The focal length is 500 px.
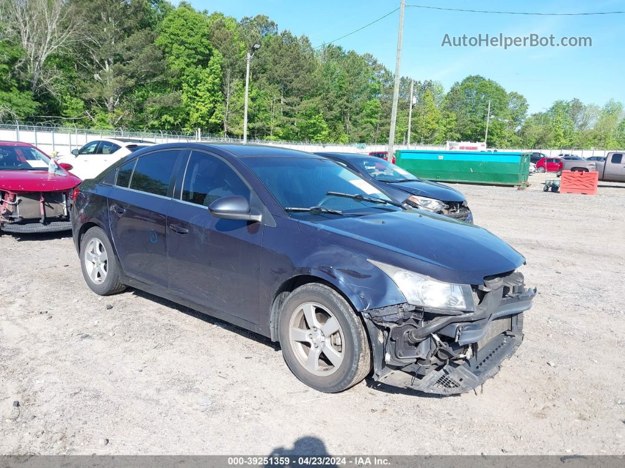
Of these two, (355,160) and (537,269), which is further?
(355,160)

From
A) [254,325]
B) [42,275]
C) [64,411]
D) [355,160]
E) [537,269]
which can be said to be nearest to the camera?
[64,411]

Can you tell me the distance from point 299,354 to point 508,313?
153cm

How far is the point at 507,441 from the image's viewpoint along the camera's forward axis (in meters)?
3.05

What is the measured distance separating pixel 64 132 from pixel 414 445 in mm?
38655

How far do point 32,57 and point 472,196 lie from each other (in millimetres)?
41744

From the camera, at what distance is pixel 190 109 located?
60156 mm

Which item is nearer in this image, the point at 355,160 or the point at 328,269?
the point at 328,269

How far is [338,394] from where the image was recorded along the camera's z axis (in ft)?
11.7

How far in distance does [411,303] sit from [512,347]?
1.16 meters

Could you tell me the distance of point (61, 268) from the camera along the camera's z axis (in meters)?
6.72

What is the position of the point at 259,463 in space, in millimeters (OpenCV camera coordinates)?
(-295, 1285, 2779)

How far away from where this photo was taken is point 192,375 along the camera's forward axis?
378 cm

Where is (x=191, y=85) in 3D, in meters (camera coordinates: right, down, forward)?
(-14.65, -17.97, 60.12)

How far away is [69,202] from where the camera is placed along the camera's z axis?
8.18 meters

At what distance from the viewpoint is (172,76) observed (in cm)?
5738

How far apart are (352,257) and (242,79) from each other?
66463mm

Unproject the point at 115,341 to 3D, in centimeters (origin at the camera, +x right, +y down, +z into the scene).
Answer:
(-174, 94, 436)

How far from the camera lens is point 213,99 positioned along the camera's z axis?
61.4 m

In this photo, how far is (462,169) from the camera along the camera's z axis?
25234 millimetres

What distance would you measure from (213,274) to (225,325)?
33.7 inches

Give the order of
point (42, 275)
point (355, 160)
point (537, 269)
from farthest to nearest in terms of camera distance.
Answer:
1. point (355, 160)
2. point (537, 269)
3. point (42, 275)
